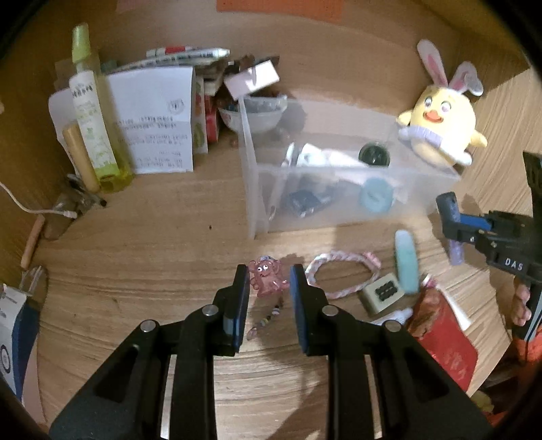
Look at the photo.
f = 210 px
<question>Work out how far point column 317, row 307 is from the camera's viewpoint.</question>
<answer>about 8.1 centimeters</answer>
<question>Tell me the distance from the viewpoint to point column 289, row 77.</question>
<answer>about 30.4 centimeters</answer>
<question>Estimate the distance from the camera to point column 279, row 345.</question>
<answer>about 12.8 centimeters</answer>
